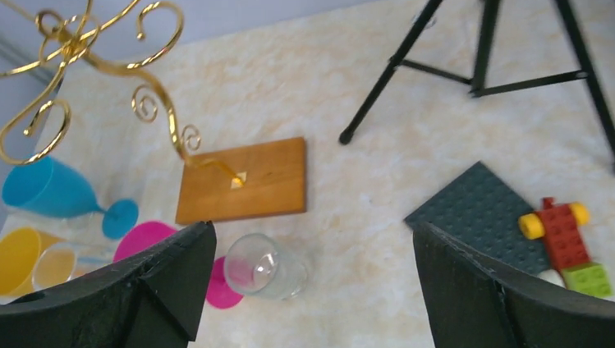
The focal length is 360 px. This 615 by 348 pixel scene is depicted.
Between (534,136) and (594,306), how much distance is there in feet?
1.564

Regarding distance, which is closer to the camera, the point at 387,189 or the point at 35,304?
the point at 35,304

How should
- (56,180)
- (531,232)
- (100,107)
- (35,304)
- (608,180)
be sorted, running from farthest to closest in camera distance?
(100,107) → (56,180) → (608,180) → (531,232) → (35,304)

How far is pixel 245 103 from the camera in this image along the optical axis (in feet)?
2.141

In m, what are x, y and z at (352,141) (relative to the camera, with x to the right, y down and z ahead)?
(0.070, -0.050, 0.547)

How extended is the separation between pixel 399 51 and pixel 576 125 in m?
0.265

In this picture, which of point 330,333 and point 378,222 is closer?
point 330,333

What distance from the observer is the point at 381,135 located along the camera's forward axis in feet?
1.759

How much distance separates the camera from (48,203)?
483 mm

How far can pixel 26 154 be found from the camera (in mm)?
832

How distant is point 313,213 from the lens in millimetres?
516

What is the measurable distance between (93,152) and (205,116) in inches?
10.07

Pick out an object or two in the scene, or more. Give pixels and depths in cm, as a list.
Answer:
- grey baseplate [481,211]: 42.5 cm

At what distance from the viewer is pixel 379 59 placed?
23.61 inches

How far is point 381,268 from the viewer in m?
0.453

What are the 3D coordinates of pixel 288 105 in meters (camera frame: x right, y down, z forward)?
(-0.032, -0.118, 0.619)

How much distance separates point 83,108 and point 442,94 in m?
0.748

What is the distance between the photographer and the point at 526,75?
1.649ft
